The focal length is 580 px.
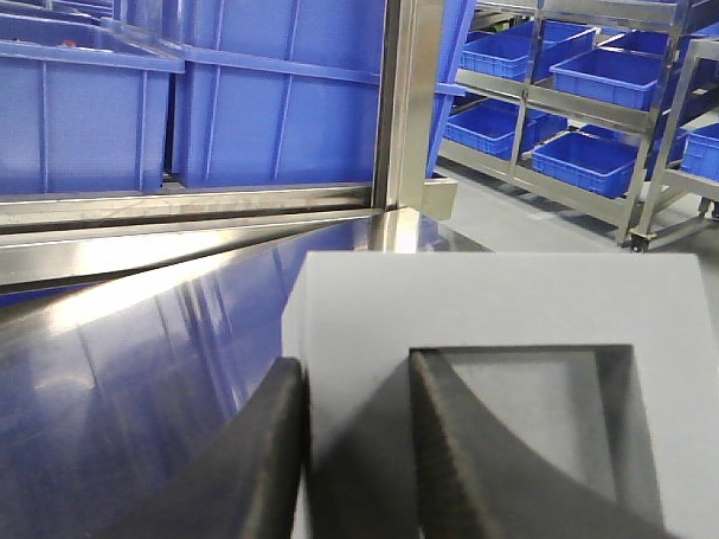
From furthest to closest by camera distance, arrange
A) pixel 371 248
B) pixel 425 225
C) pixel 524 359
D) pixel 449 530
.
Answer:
pixel 425 225, pixel 371 248, pixel 524 359, pixel 449 530

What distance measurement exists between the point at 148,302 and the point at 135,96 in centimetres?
23.6

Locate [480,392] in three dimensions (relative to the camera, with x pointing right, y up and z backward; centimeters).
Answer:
(2.6, -2.7, -12.9)

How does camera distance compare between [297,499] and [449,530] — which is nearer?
[449,530]

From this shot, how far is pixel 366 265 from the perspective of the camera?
0.122 metres

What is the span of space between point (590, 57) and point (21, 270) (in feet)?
9.158

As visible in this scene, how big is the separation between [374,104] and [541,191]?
88.75 inches

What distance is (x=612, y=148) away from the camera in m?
2.846

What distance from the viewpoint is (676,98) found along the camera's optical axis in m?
2.310

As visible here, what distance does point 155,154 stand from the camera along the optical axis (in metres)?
0.682

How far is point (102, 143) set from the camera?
25.15 inches

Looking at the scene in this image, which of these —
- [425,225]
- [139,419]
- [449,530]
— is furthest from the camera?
[425,225]

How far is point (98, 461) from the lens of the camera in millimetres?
391

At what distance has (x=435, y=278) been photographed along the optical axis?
124 millimetres

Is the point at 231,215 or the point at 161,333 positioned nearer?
the point at 161,333

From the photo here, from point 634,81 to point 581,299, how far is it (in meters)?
2.882

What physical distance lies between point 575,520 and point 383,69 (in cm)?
73.9

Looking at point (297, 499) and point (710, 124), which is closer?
point (297, 499)

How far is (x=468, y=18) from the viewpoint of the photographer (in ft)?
2.871

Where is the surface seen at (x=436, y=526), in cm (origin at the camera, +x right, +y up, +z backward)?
(1.3, -4.2, -9.8)

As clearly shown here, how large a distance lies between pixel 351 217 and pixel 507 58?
8.758 feet

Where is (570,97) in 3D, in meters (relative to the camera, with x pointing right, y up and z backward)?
(0.964, 0.786, -2.672)

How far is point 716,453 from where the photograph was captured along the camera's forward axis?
126 millimetres
